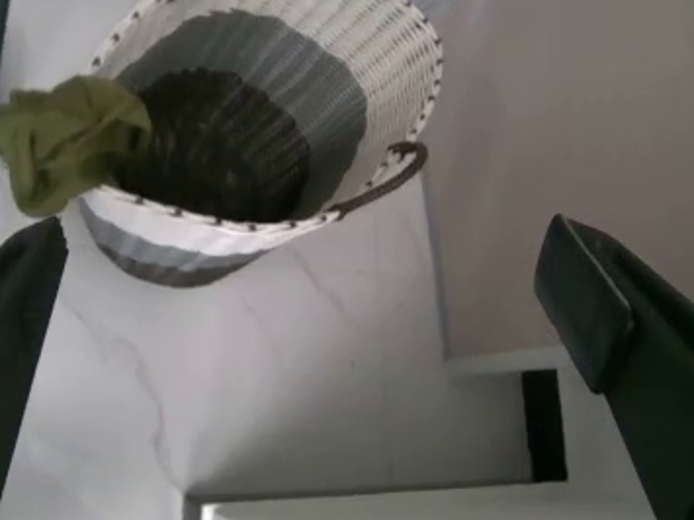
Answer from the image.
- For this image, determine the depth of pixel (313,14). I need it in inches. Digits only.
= 35.1
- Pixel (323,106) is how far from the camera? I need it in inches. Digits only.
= 40.7
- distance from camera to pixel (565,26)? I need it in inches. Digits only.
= 46.7
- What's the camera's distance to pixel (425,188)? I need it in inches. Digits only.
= 55.5
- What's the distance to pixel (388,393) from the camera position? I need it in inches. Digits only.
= 49.7
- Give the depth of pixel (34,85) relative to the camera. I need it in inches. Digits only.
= 39.5
